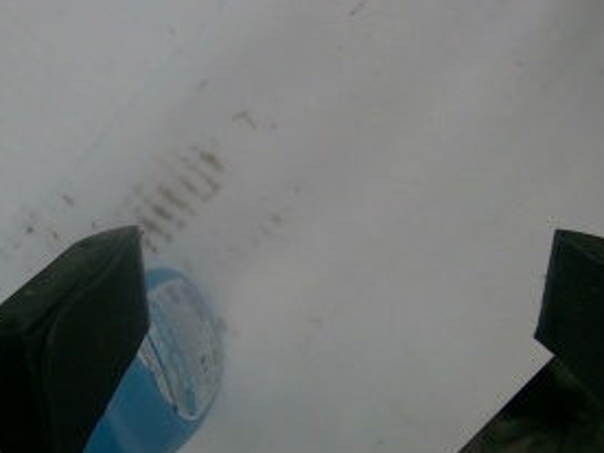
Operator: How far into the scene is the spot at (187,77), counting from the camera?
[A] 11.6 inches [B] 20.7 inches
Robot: A
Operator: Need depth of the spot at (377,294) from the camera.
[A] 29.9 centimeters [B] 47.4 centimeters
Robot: A
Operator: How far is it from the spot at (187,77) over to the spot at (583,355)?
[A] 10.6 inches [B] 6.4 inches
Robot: A
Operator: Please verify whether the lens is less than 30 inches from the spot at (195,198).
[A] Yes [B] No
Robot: A
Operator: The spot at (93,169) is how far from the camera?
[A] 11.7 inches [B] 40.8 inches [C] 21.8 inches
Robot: A
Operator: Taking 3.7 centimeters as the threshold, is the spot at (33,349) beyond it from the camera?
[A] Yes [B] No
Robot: A
